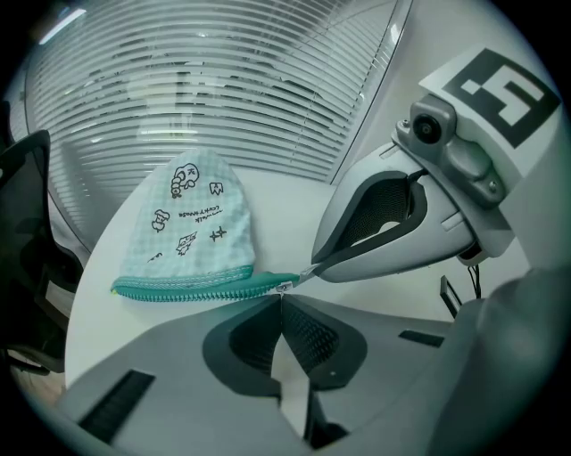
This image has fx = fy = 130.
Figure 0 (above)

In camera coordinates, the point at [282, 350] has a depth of 4 in.
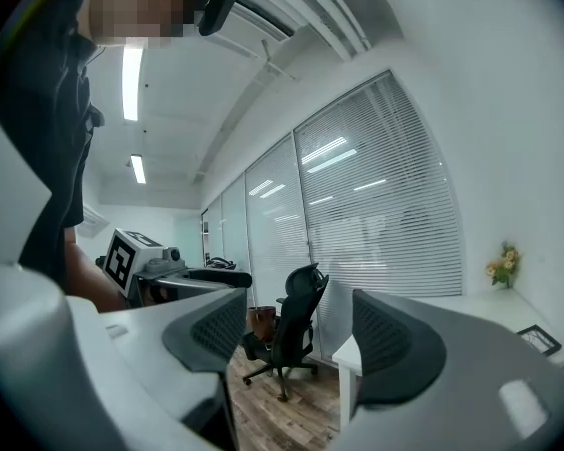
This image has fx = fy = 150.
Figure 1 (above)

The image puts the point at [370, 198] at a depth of 38 in.
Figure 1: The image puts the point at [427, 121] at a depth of 23 in.
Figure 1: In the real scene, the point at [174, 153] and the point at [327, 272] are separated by 166 in, point to point.
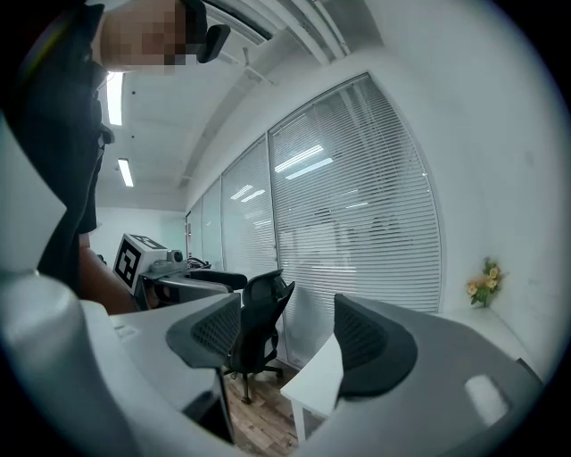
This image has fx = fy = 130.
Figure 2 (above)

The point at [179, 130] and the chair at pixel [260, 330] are 140 in apart.
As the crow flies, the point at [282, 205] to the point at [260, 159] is 25 in.
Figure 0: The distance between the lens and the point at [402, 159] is 3 in.
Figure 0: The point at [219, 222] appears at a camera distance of 5 in.
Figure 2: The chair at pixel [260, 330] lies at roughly 30 in from the camera.
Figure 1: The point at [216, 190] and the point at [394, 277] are 149 in apart.
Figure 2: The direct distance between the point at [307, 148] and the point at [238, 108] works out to 79 in.
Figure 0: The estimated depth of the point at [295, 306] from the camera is 3 in.
